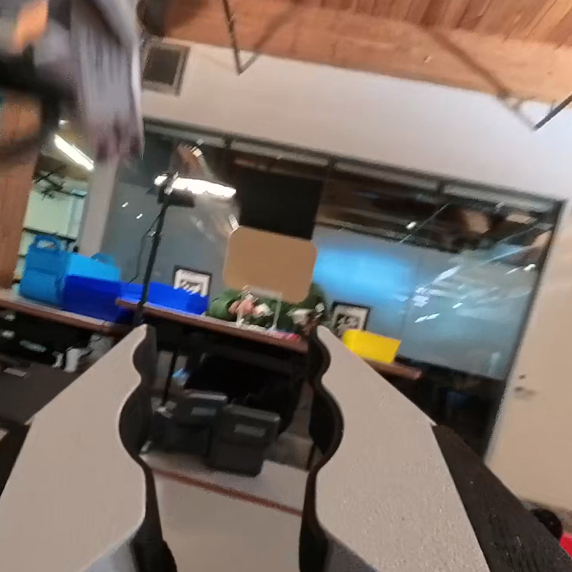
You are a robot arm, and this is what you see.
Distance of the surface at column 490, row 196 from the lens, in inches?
162.3 inches
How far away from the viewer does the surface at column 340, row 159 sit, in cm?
413.6 centimeters
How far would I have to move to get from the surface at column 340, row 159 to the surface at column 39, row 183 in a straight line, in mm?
2809 millimeters
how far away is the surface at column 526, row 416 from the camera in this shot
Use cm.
391.9 centimeters
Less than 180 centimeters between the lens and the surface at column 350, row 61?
no
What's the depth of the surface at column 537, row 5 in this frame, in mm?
3717 millimeters
